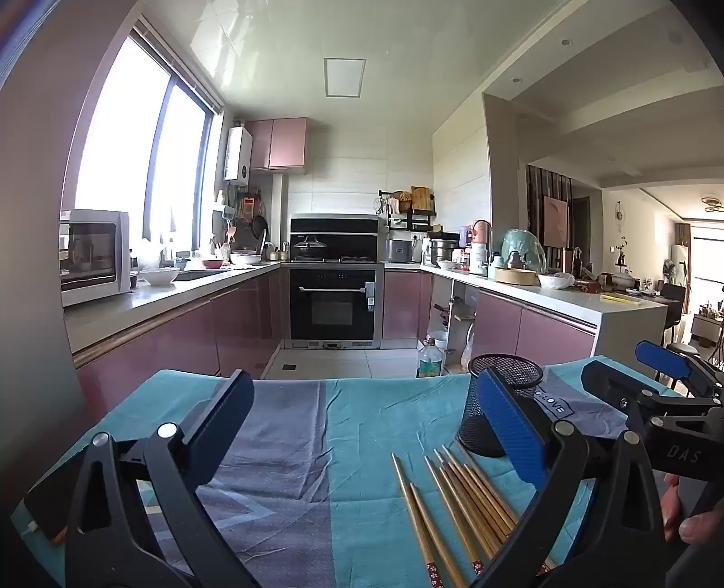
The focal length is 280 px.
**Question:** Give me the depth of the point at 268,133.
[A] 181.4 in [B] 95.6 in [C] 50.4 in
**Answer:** [B]

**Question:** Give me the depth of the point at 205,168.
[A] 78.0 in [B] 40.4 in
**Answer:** [A]

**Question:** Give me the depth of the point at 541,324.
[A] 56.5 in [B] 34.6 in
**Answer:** [B]

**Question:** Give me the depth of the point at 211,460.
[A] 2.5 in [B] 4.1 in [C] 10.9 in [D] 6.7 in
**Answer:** [A]

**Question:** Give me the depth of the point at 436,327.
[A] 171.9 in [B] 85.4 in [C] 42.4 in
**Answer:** [B]

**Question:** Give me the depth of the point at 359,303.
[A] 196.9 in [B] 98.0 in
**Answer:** [B]

